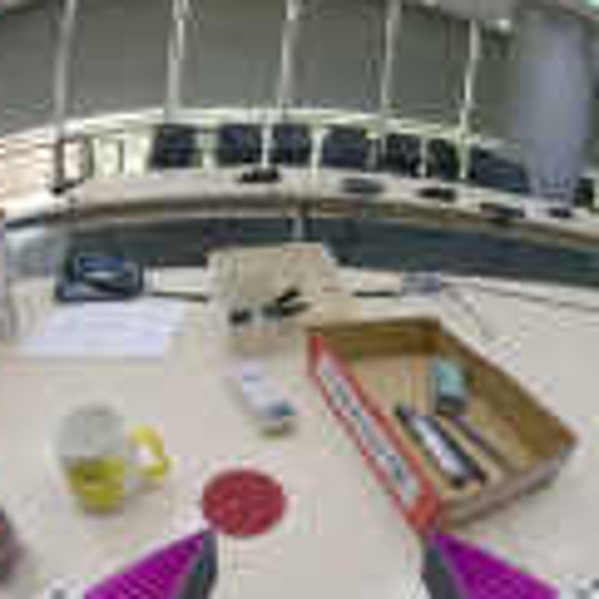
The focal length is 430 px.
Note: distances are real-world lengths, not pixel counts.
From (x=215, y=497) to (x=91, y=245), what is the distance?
10.679 feet

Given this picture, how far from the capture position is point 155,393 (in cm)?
57.4

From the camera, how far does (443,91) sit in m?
5.46

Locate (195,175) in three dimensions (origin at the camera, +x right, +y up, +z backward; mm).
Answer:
(-608, 742, -2426)

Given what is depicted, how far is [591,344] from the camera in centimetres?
80.8

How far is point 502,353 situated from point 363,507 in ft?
1.51

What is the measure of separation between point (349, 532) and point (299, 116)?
547.7 cm

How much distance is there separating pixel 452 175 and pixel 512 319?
17.359ft

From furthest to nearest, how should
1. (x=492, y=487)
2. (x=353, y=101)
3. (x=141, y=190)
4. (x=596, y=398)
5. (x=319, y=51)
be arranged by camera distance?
1. (x=353, y=101)
2. (x=319, y=51)
3. (x=141, y=190)
4. (x=596, y=398)
5. (x=492, y=487)

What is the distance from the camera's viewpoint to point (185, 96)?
15.459 ft

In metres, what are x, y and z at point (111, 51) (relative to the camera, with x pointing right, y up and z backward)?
(-2.233, 3.057, -4.121)

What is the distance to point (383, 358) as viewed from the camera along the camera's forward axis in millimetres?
689

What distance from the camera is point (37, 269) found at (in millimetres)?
3155

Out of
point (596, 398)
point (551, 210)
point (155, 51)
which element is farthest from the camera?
point (155, 51)

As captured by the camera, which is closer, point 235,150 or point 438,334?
point 438,334

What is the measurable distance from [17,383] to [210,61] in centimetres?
509.5

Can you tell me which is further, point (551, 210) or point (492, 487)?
point (551, 210)

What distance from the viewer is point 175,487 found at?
16.75 inches

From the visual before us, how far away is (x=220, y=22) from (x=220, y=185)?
3.73 meters

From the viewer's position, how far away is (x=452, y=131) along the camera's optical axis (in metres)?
5.76

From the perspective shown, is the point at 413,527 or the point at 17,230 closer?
the point at 413,527

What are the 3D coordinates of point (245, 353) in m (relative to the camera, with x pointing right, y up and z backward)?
(-0.086, -0.084, -0.676)

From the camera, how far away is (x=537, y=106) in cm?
371.7
